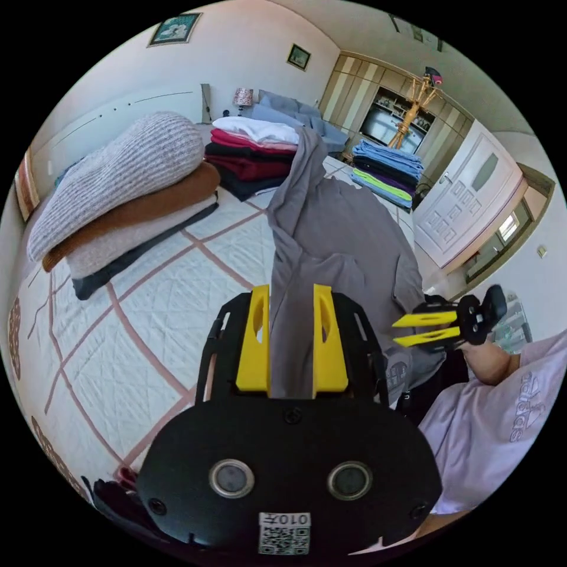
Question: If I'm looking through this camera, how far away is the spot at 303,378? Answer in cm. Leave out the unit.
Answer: 21.1

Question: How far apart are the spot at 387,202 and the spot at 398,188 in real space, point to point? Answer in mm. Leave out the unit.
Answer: 102

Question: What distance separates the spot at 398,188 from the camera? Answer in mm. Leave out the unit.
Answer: 655

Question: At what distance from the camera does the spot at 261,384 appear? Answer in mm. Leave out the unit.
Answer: 62

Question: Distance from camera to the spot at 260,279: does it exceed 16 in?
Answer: no

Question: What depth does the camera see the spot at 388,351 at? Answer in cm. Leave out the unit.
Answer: 25.5

